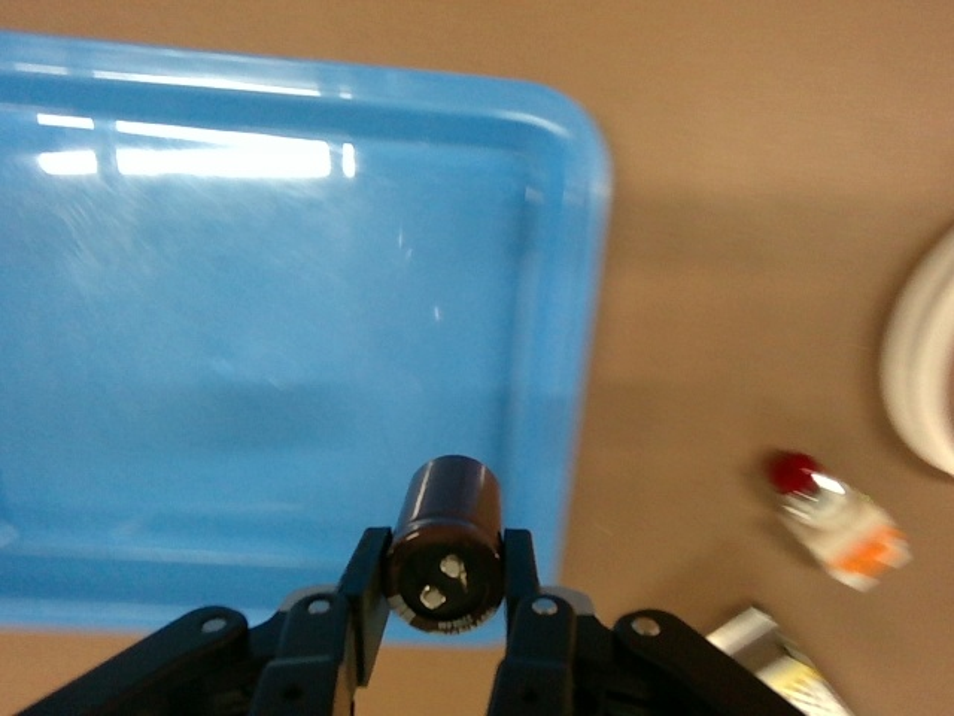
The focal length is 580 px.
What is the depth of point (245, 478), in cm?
29.2
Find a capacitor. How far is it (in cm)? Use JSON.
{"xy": [446, 546], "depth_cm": 13.5}
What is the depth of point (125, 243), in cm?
25.6
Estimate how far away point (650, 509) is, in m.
0.31
